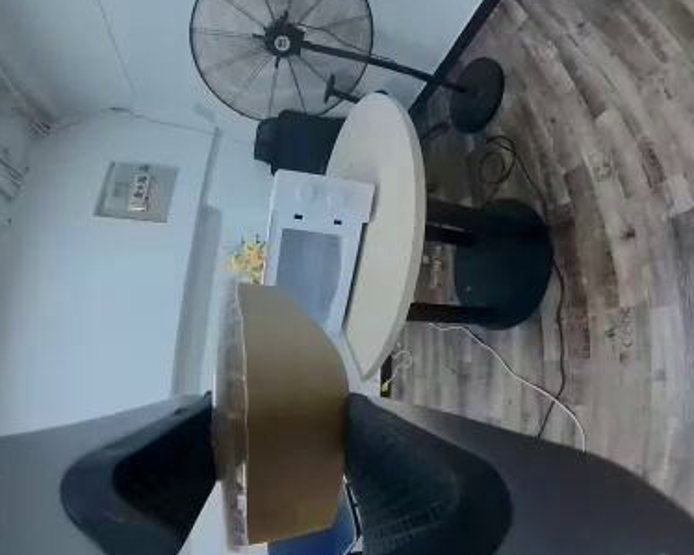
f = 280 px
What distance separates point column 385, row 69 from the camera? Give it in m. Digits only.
1.541
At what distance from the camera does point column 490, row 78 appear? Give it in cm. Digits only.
119.4
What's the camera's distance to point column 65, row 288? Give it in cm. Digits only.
125.3
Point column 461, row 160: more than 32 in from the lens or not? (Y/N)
Y
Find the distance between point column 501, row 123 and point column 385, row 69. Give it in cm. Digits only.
82.9
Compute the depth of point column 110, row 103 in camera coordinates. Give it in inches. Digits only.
57.4
